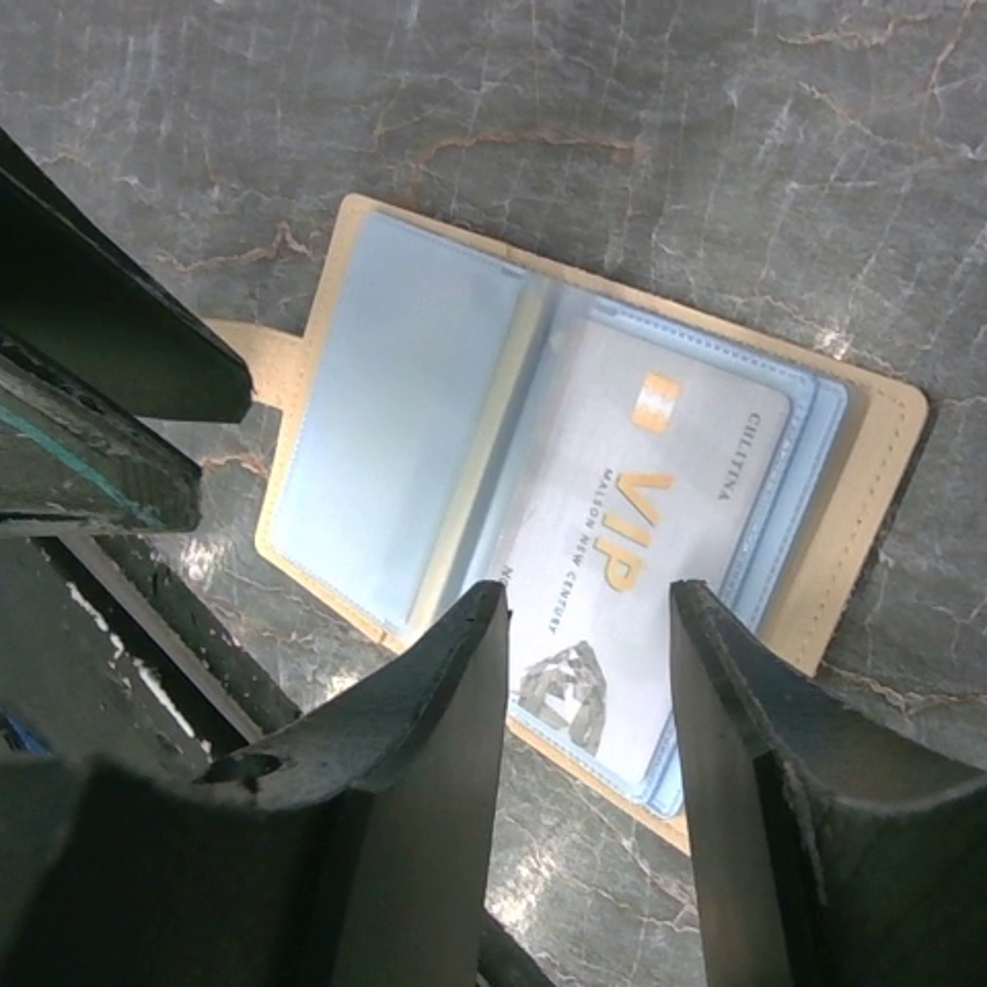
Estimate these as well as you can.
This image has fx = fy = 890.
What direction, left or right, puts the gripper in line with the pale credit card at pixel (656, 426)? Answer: Right
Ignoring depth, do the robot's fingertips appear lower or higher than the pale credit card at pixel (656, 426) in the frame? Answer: Lower
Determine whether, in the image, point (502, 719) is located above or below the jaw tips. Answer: Below
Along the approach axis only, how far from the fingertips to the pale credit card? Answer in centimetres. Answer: Approx. 4.5 cm
